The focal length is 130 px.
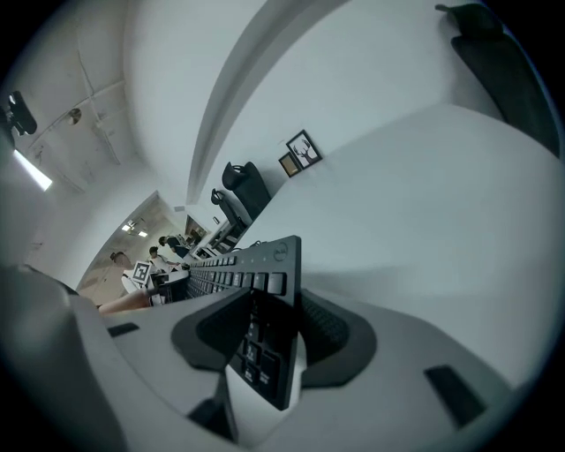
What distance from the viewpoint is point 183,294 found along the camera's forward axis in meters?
0.340

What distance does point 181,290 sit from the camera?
34.0 cm

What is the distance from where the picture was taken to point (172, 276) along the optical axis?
33.7cm

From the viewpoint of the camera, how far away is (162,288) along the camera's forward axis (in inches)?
12.33
